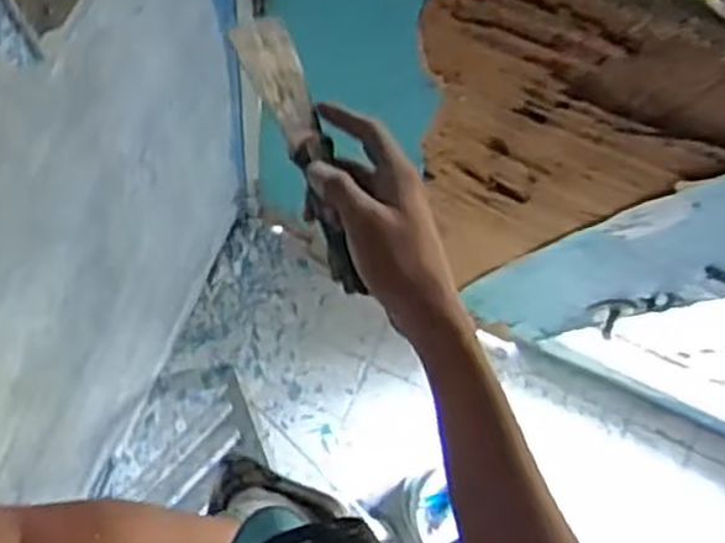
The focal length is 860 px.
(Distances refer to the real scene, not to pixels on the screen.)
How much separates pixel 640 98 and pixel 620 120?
0.077 metres

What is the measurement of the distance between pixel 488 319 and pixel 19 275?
1716 mm

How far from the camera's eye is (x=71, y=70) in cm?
86.2

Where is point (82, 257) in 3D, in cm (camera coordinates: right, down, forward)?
(-43.7, -2.1, 128.9)

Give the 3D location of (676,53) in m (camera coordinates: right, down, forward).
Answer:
(0.336, -0.241, 0.978)

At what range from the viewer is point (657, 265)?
1.659m

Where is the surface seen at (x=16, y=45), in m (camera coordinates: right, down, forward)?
(-0.306, -0.200, 0.709)

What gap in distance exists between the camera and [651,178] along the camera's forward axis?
1279 millimetres

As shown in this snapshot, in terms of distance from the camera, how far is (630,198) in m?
1.392

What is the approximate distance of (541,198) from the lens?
5.012ft

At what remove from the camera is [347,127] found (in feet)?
1.908

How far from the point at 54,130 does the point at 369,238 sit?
0.528 metres

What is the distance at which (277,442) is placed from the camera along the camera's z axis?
2884 millimetres

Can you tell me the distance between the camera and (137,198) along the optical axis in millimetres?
1452

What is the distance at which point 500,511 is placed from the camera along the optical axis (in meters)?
0.539

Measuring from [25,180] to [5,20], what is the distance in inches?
10.32
